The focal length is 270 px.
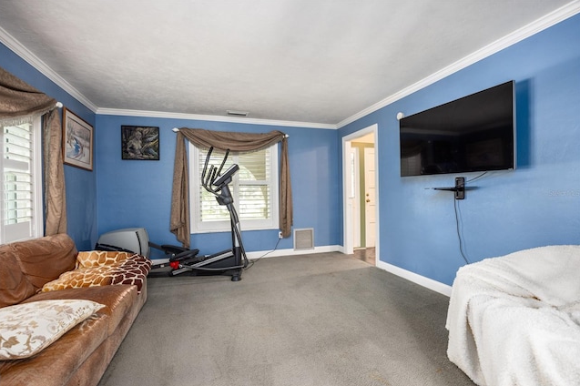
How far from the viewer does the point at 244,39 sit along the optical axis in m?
2.14

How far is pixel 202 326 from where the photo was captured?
223 cm

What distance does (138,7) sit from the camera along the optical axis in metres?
1.76

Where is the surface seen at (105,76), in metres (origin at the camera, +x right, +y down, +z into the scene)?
(-1.94, -1.22, 2.81)

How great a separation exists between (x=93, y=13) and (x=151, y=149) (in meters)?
2.46

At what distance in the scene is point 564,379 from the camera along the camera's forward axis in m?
0.99

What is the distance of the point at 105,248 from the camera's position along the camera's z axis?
326 centimetres

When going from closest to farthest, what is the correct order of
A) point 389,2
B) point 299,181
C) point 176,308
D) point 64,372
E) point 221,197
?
point 64,372 < point 389,2 < point 176,308 < point 221,197 < point 299,181

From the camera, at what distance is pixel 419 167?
2955mm

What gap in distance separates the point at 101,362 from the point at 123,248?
6.96 ft

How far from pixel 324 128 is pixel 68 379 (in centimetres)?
456

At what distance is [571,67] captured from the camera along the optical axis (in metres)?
1.85

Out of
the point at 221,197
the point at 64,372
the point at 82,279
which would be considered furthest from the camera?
the point at 221,197

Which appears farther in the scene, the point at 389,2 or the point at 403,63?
the point at 403,63

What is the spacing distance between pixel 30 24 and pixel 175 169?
2329mm

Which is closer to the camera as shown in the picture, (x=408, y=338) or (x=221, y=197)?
(x=408, y=338)

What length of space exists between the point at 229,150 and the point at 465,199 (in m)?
3.13

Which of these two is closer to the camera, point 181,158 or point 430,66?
point 430,66

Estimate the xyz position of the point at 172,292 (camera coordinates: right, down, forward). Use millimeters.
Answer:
(-1320, 1122, 3001)

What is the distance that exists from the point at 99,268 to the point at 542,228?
367 centimetres

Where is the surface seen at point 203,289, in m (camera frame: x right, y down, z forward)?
(-1.00, 1.12, 3.09)

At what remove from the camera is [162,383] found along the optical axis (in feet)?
5.08

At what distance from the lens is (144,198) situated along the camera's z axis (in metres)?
4.07
